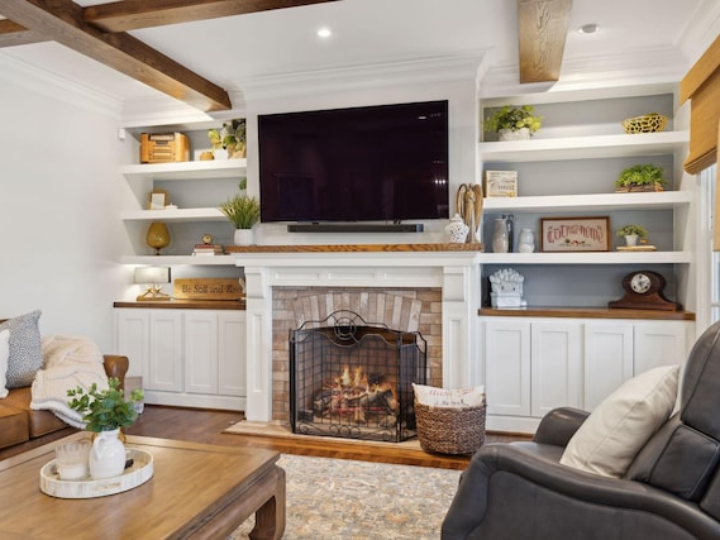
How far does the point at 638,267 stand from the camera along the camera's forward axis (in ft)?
14.1

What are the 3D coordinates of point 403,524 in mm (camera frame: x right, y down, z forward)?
(191, 1128, 2637)

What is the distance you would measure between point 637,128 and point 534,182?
78 cm

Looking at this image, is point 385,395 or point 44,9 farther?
point 385,395

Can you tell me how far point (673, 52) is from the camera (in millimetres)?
3799

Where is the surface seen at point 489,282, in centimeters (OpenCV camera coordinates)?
(100, 10, 461)

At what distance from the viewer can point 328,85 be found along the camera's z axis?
420 cm

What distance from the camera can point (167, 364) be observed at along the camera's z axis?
15.8ft

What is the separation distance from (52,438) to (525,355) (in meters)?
2.94

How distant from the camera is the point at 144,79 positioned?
3894 mm

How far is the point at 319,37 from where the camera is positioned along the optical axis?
3.58 meters

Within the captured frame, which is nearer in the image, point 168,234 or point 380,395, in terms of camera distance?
point 380,395

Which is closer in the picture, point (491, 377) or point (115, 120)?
point (491, 377)

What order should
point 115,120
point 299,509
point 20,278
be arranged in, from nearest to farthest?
1. point 299,509
2. point 20,278
3. point 115,120

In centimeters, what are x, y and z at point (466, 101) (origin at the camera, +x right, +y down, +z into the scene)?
(71, -112, 397)

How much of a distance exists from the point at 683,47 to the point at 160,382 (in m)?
4.45

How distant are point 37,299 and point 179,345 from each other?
1104 mm

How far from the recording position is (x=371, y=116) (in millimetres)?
4084

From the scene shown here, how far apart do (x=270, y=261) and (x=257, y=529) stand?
2.15m

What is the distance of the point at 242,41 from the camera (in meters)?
3.62

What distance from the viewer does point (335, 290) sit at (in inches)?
167

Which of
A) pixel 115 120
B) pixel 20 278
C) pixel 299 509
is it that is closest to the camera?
pixel 299 509

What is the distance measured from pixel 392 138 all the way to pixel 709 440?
9.45 feet
